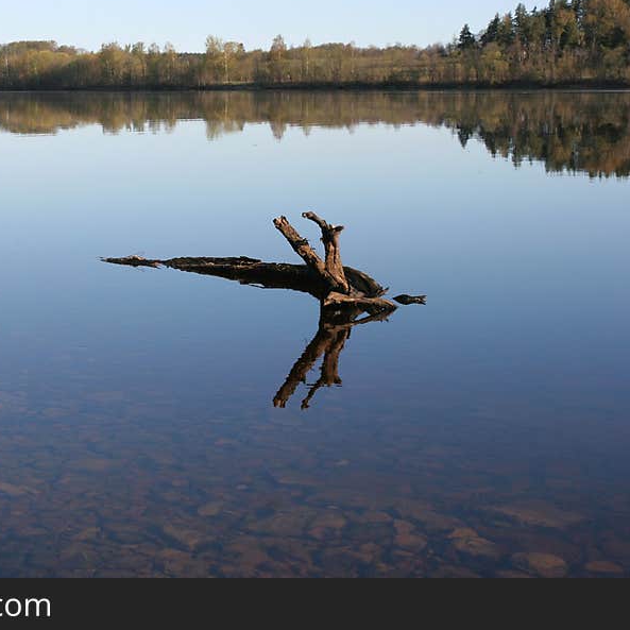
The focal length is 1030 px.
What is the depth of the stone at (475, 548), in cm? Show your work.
Edges: (453, 545), (496, 547)
Physical size ≈ 33.2 cm
Apparent size = √((496 − 453)² + (547 − 545)²) = 43 px
Distance = focal length × physical size ÷ apparent size = 1030 × 33.2 ÷ 43 = 795.3 cm
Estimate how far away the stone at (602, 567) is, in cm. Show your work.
Edges: (584, 568), (624, 568)
Physical size ≈ 28.6 cm
Apparent size = 624 − 584 = 40 px
Distance = focal length × physical size ÷ apparent size = 1030 × 28.6 ÷ 40 = 736.5 cm
